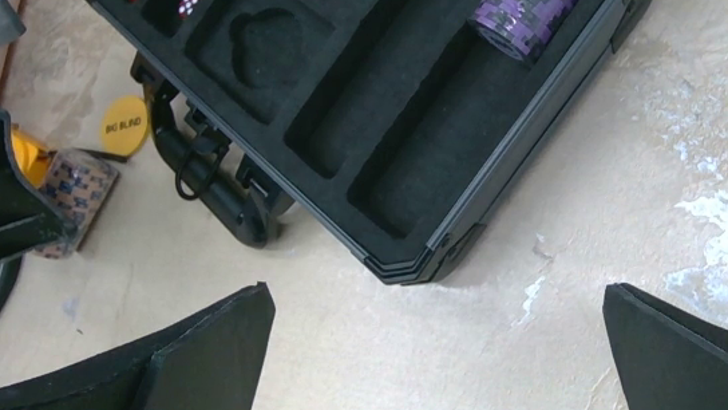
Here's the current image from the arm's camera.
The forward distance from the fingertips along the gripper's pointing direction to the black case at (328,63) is 18.0 cm.
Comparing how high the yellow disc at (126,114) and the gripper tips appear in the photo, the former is higher.
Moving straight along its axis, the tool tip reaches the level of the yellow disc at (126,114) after 25.7 cm.
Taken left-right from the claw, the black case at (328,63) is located 5.9 cm left.
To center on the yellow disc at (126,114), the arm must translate left.
